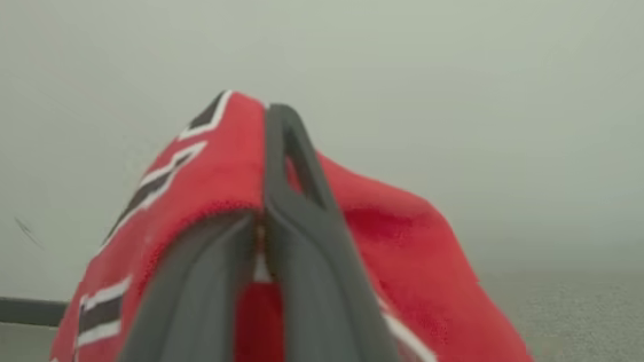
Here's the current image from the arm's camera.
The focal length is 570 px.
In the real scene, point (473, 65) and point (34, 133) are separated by 576 millimetres, point to point.
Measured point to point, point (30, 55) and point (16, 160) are 162 millimetres apart.
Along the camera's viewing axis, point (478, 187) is 749 millimetres out.
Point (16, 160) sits 757 millimetres from the camera.
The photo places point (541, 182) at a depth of 743 millimetres.
